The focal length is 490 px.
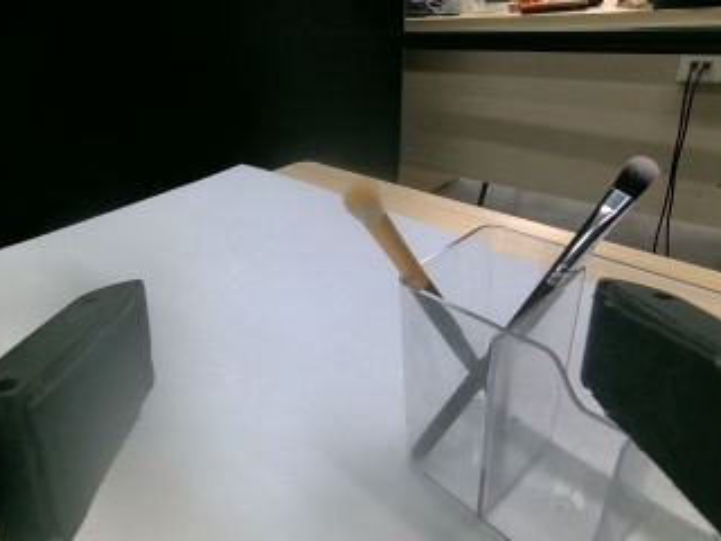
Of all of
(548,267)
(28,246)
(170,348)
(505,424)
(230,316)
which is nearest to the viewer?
(505,424)

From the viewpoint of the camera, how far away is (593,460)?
0.480ft

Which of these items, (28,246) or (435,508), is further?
(28,246)

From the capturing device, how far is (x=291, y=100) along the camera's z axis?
3.565 ft

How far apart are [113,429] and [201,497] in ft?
0.567

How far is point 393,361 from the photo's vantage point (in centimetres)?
29.1

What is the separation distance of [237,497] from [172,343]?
132 millimetres

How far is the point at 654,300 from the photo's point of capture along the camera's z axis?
0.280 ft

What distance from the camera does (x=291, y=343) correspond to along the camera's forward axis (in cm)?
31.0

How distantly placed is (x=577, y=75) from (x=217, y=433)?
1402 millimetres

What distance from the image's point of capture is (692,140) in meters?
1.237

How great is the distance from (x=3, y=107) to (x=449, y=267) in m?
0.777

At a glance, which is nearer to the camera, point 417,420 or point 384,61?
point 417,420

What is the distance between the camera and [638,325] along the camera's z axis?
8.3cm

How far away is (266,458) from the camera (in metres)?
0.235

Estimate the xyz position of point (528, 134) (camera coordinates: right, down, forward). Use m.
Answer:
(0.498, -0.407, 1.499)

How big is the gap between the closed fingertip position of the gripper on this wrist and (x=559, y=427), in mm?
81

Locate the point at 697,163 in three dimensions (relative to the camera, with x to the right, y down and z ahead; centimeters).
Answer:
(82.1, -26.2, 125.6)

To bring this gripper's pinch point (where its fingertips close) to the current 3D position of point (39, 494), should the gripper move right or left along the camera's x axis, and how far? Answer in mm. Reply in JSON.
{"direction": "left", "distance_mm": 37}

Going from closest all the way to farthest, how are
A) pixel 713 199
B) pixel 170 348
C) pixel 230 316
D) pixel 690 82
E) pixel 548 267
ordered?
1. pixel 548 267
2. pixel 170 348
3. pixel 230 316
4. pixel 690 82
5. pixel 713 199

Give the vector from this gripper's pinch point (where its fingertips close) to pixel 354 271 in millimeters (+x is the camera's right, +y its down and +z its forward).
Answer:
(-5, -5, 269)

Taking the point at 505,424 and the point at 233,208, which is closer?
the point at 505,424

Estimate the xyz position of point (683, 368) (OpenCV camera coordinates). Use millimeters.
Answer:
(47, 14, 75)

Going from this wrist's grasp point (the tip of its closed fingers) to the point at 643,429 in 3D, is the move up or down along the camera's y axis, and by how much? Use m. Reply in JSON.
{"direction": "down", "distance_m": 0.020}

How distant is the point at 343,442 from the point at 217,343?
11.8 centimetres

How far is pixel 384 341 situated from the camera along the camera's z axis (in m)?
0.308

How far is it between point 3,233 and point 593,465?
85.3 cm
